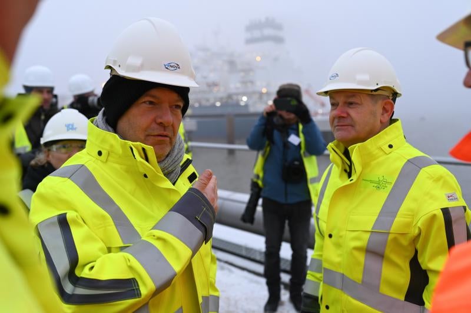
Going by longest dimension, the larger of the dark beanie hat near column 129, row 95 and the eyeglasses near column 66, row 147 is the dark beanie hat.
From the camera's viewpoint, the closer of the eyeglasses near column 66, row 147 and the white hard hat near column 152, row 54 is the white hard hat.
Along the camera's viewing axis, the gray scarf is 1.5 meters out.
